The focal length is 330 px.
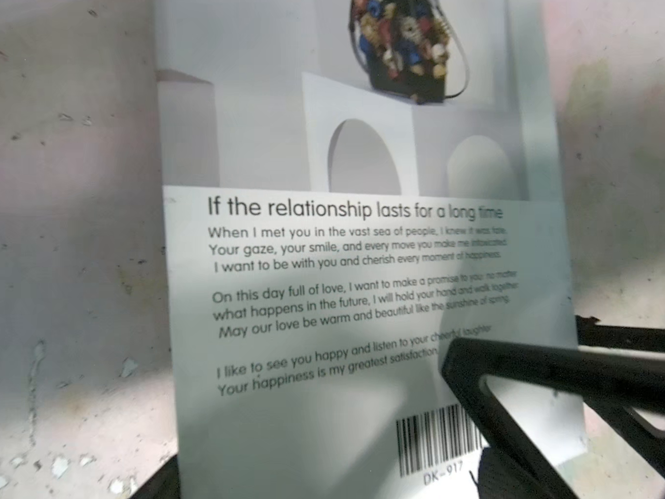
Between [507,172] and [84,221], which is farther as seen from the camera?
[84,221]

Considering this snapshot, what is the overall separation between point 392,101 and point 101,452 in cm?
18.8

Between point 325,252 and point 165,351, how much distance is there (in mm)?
107

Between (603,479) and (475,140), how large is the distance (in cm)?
22.8

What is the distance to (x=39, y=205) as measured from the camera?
0.494 feet

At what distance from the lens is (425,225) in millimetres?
115

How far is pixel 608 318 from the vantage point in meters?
0.212

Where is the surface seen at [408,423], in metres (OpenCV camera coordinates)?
(0.025, 0.053, 0.102)

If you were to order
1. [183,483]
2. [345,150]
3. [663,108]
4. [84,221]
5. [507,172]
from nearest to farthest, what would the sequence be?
1. [183,483]
2. [345,150]
3. [507,172]
4. [84,221]
5. [663,108]

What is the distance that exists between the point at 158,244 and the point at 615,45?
0.312m

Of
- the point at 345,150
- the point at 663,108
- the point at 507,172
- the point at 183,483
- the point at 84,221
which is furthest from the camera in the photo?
the point at 663,108

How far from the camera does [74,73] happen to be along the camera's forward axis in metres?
0.159

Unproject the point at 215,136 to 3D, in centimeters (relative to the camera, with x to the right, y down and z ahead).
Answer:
(-3.2, -2.8, 9.2)

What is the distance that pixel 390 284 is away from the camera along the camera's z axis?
0.106m

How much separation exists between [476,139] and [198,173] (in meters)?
0.102

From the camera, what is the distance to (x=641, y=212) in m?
0.225

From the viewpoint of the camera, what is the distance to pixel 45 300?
147 mm

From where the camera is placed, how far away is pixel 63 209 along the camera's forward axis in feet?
0.500

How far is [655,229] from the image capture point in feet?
0.742

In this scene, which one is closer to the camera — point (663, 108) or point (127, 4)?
point (127, 4)

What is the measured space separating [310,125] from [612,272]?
229mm

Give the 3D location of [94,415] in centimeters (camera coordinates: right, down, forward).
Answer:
(-11.0, 7.2, 14.7)

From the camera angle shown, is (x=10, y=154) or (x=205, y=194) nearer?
(x=205, y=194)
